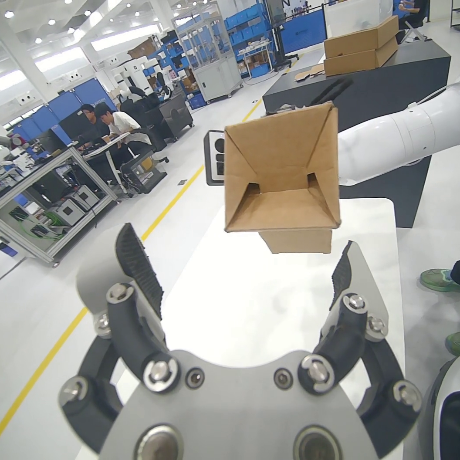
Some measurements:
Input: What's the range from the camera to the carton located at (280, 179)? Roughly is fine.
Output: About 16 centimetres
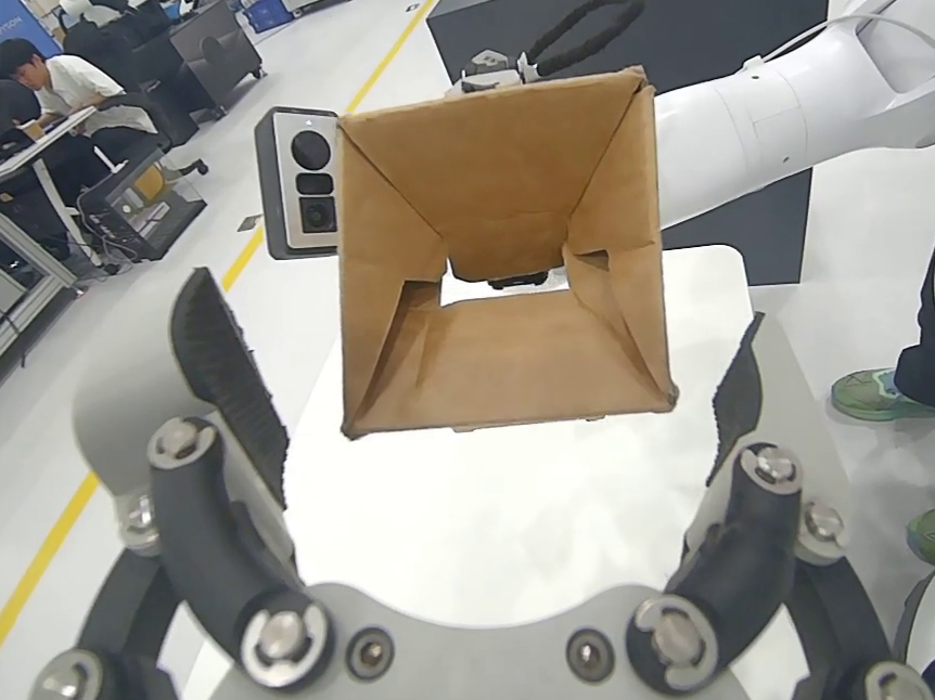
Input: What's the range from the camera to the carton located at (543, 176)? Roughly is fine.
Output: About 14 centimetres
